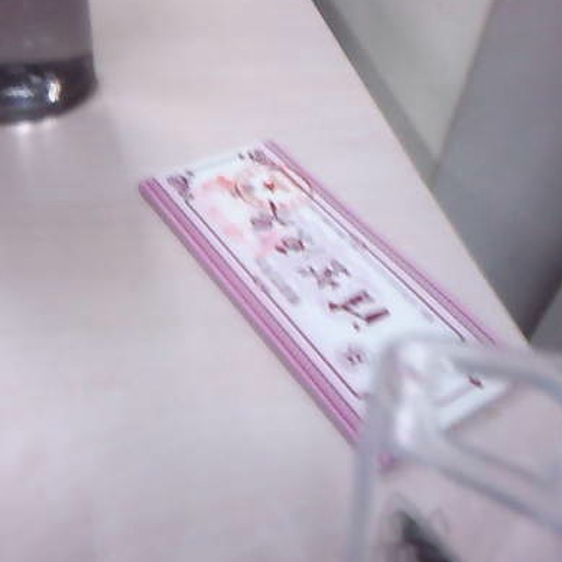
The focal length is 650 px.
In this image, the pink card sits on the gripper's right.
